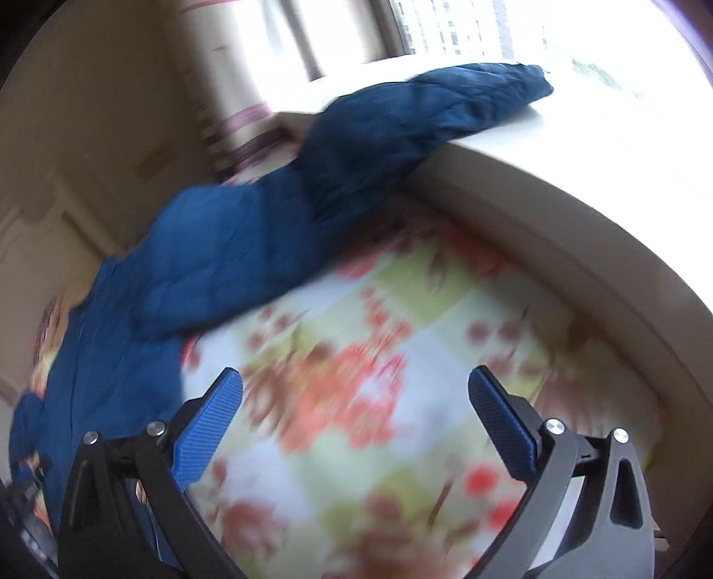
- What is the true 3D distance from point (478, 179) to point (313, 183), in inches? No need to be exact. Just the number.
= 5
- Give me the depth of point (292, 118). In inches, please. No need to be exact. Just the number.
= 14
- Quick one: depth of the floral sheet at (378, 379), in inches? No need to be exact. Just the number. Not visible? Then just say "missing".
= 6
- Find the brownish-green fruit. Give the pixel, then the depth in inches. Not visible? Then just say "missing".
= missing
